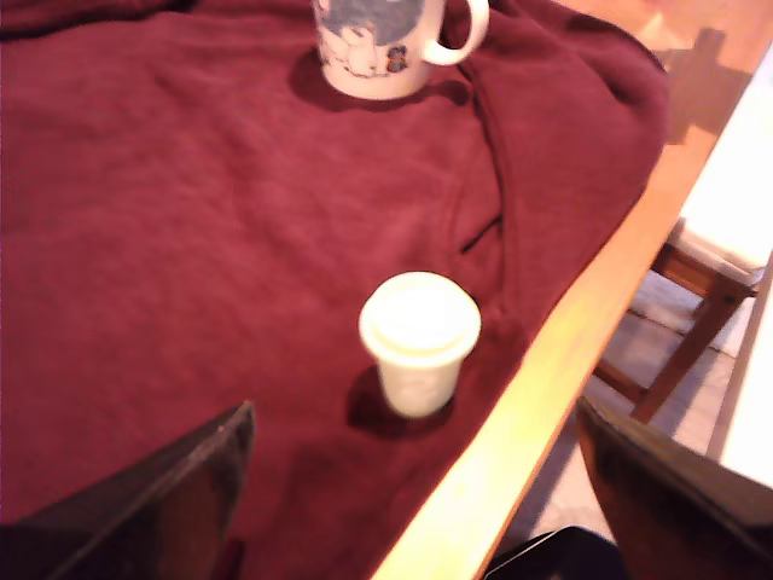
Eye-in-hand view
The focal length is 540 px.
I'm about to grab the pale cream coffee capsule. How wide is it? -> 3.4 cm
Which object has the greater depth, the pale cream coffee capsule or the chair? -> the chair
Next: overall length of the pale cream coffee capsule. -> 4.9 cm
what is distance of the table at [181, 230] to the camera -> 24.8 cm
